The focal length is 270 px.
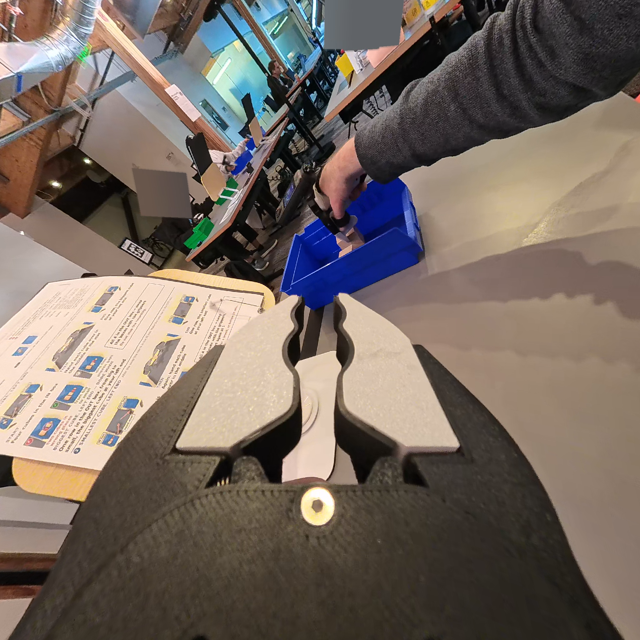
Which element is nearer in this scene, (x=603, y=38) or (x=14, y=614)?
(x=603, y=38)

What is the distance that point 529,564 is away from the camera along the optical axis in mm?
43

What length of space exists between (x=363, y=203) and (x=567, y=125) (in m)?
0.36

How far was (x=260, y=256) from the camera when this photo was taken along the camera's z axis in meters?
3.33

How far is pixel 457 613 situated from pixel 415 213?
60.9 cm

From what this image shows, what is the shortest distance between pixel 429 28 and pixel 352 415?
72.61 inches

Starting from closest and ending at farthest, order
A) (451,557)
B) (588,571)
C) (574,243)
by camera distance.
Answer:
1. (451,557)
2. (588,571)
3. (574,243)

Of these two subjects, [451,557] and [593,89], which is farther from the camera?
[593,89]

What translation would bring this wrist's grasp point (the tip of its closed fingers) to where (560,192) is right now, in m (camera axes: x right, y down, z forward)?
(0.353, -0.177, 0.251)

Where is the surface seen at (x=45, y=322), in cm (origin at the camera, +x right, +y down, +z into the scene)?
(-43.2, 0.4, 42.3)

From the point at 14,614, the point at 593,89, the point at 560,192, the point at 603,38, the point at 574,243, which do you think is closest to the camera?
the point at 603,38

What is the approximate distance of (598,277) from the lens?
0.31m

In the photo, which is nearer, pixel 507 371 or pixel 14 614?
pixel 507 371

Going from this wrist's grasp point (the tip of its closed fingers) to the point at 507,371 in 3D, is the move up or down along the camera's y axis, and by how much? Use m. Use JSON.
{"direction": "down", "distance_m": 0.071}

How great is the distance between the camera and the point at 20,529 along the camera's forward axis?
2460mm

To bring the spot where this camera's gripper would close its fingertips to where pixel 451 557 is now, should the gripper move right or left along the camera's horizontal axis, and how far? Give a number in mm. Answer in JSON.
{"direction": "right", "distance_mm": 21}

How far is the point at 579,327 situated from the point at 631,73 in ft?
0.85

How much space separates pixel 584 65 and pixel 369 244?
293 mm

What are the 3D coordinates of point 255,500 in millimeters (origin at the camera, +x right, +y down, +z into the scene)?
(-12, 33, 50)

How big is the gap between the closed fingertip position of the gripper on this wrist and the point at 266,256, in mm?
3317

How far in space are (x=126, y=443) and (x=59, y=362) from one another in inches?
17.19

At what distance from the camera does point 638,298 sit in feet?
0.90

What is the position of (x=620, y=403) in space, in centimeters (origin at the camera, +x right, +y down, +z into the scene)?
(27.4, 7.6, 24.5)

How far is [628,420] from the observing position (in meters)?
0.24

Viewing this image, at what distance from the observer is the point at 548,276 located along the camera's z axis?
34.3 centimetres

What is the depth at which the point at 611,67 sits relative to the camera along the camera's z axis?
0.855ft

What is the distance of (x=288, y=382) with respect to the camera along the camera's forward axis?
7.9 centimetres
